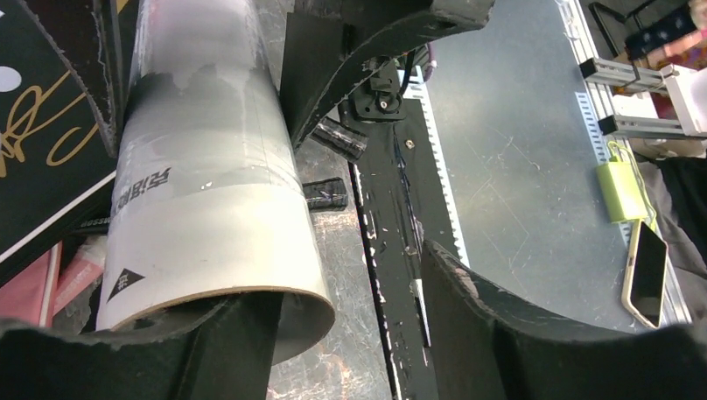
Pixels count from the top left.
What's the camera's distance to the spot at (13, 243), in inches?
8.8 inches
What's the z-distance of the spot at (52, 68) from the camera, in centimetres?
26.6 centimetres
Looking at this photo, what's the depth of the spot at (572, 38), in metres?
0.706 metres
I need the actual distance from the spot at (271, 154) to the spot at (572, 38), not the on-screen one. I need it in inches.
30.9 inches
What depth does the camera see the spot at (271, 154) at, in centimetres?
12.4 centimetres
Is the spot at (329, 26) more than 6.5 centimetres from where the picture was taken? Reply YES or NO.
YES
